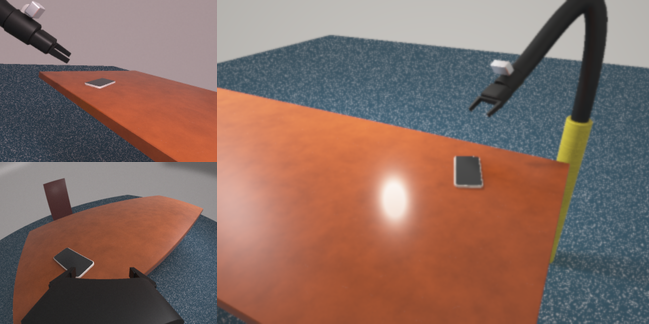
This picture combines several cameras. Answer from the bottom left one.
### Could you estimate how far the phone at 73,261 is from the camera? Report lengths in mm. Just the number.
302

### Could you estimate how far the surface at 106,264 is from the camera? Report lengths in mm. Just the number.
291

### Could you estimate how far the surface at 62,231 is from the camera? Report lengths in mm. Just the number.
518

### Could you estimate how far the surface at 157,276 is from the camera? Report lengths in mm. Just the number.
968

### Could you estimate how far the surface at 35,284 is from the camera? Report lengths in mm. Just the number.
230

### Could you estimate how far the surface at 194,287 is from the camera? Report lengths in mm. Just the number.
726

